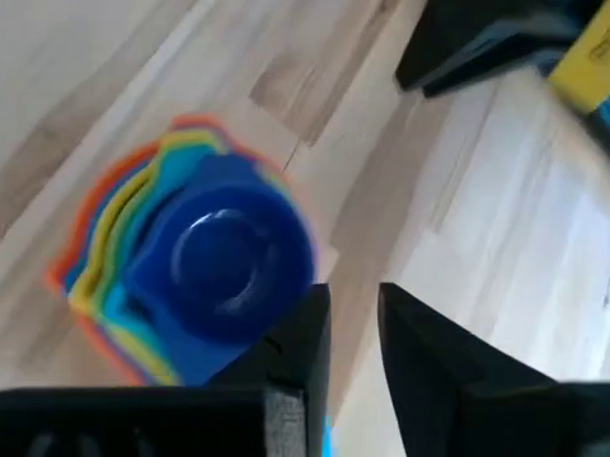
1. What depth does the camera see point (113, 38) at?
A) 0.18 m
B) 0.37 m
A
2. How far does the camera sit from point (120, 116)?
A) 0.06 m
B) 0.08 m
C) 0.18 m
D) 0.12 m
C
3. What's the spatial distance between point (106, 155) and point (292, 290)?
A) 0.10 m
B) 0.16 m
A
